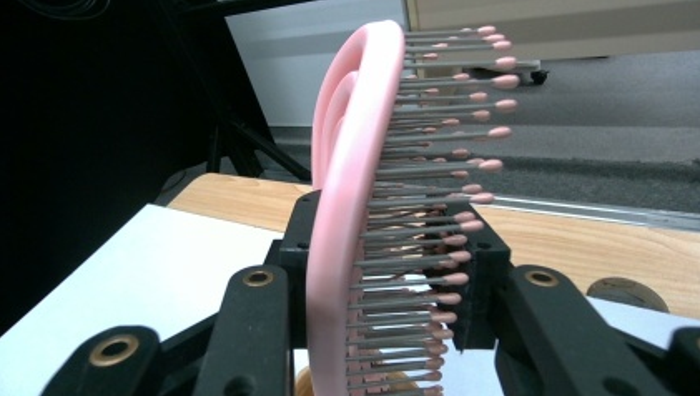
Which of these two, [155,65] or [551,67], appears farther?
[551,67]

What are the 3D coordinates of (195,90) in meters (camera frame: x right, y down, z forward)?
(-0.604, -0.419, 1.403)

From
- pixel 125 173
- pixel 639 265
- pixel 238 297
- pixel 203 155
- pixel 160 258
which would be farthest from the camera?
pixel 203 155

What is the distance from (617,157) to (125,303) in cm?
144.5

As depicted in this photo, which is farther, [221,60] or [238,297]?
[221,60]

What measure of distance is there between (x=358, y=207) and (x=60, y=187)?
4.768 ft

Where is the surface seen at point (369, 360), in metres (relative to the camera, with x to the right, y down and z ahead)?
(0.005, 0.037, 0.083)

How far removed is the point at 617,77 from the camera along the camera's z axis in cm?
153.4

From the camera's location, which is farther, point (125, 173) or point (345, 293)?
point (125, 173)

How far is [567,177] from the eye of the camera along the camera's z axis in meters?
1.21

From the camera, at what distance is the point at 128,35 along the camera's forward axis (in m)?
1.24

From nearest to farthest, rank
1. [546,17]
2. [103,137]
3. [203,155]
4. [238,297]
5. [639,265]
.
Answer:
[238,297] < [639,265] < [546,17] < [103,137] < [203,155]

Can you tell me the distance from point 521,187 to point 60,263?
5.223 ft

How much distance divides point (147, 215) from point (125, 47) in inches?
41.71

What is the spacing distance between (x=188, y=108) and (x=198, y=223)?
1234 millimetres

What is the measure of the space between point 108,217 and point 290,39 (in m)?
0.97

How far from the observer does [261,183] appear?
1.681ft

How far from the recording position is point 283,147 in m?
1.81

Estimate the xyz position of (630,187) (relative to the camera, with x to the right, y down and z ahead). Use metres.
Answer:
(0.874, -0.033, 1.120)

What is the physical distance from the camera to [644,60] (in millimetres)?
1577

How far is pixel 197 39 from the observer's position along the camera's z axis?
1293 millimetres

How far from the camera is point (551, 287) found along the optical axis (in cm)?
6.9

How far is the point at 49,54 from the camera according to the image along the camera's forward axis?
3.512 feet
